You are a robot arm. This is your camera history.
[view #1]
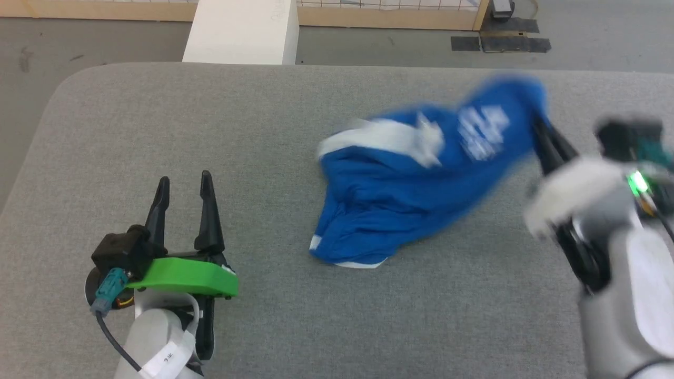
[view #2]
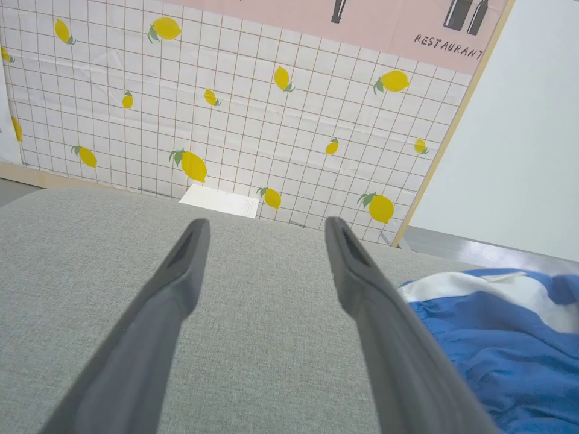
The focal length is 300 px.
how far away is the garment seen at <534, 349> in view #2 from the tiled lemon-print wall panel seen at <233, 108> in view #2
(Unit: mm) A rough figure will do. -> 756 mm.
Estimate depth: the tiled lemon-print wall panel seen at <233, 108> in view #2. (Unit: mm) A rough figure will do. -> 782 mm.
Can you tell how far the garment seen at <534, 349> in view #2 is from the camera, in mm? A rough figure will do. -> 232 mm.
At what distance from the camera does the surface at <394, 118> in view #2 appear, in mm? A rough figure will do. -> 803 mm.
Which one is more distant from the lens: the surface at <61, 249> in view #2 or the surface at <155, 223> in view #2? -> The surface at <155, 223> in view #2.
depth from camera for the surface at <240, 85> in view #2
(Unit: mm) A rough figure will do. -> 752 mm.
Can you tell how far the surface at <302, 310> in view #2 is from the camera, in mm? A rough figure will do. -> 274 mm.
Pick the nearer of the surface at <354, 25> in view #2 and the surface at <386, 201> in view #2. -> The surface at <354, 25> in view #2.
